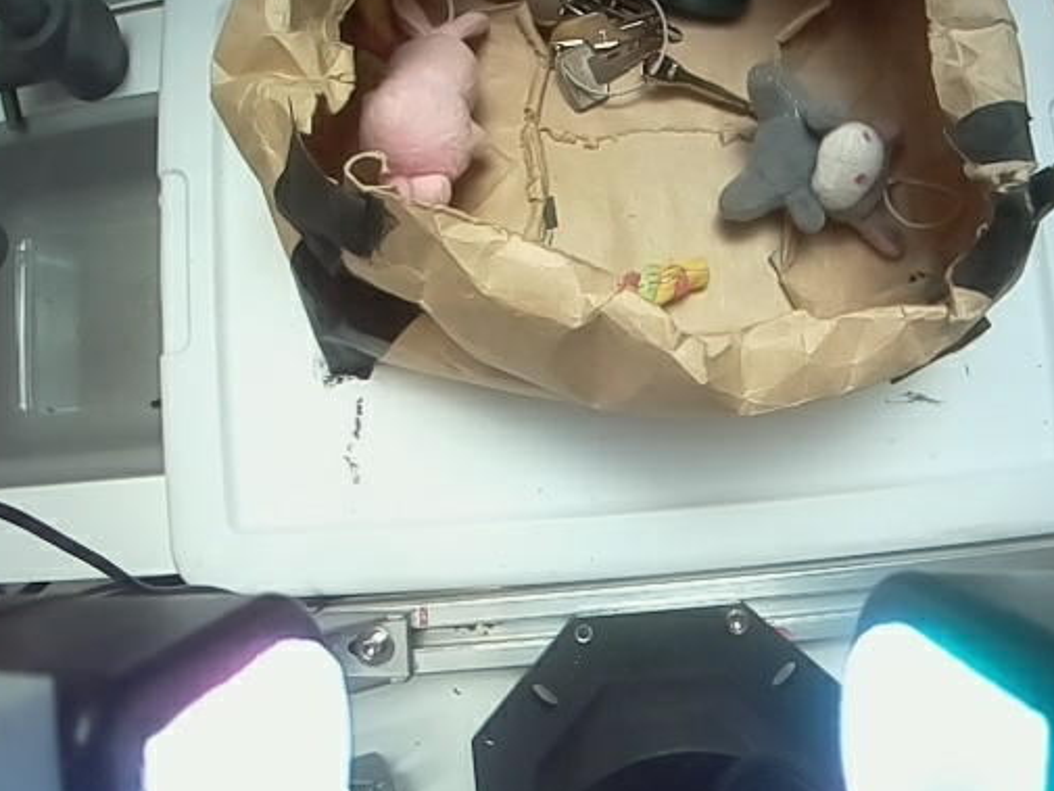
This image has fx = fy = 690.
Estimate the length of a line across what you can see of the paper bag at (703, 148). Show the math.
True size ≈ 23.9 cm
Endpoints: (238, 148), (1029, 148)
Size in pixels = 1029 - 238 = 791 px
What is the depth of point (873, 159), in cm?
25.8
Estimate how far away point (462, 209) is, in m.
0.30
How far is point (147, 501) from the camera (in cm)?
30.6
